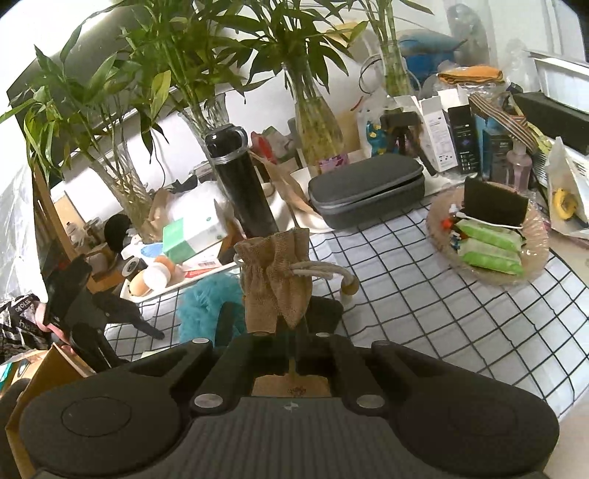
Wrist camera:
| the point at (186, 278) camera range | 53.9 centimetres |
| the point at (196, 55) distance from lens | 41.5 centimetres |
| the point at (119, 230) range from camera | 88.5 centimetres |
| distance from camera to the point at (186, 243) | 51.0 centimetres |
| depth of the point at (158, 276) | 50.8 centimetres |
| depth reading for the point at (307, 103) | 54.7 centimetres |
